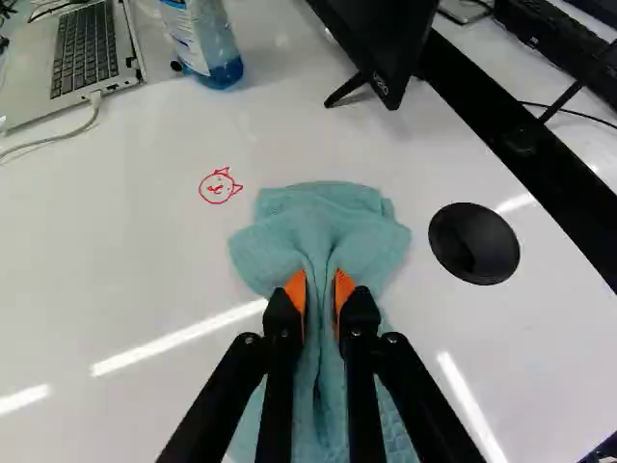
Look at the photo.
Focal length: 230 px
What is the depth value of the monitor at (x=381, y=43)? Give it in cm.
22.5
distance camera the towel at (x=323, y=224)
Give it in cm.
22.1
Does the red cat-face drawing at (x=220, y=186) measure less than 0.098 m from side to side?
Yes
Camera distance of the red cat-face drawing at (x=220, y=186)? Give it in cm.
26.4
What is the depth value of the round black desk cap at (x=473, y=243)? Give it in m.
0.232
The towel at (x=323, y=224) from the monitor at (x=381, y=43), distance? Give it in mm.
187
